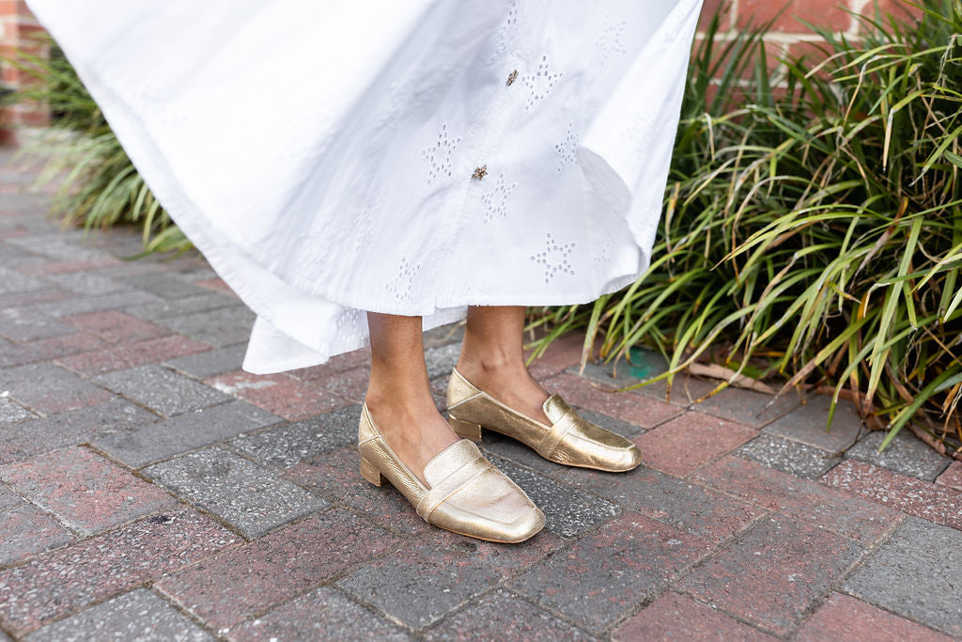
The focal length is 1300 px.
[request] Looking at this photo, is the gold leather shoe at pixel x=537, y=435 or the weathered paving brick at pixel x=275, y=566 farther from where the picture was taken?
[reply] The gold leather shoe
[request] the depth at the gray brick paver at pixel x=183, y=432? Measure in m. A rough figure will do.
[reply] 1.38 meters
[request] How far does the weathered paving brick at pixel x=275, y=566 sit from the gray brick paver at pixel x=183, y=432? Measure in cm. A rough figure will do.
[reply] 30 centimeters
